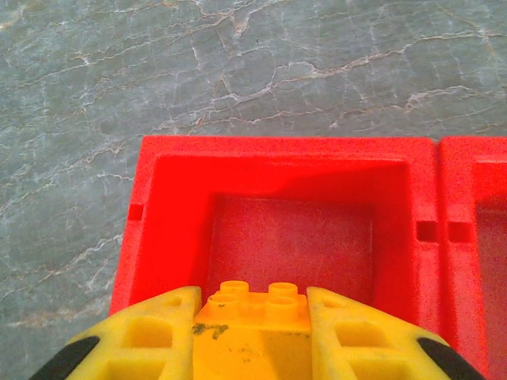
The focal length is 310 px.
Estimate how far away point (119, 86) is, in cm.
25.0
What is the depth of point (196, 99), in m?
0.231
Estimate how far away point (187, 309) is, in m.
0.075
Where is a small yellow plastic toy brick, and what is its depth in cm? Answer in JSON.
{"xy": [250, 336], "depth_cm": 7.0}
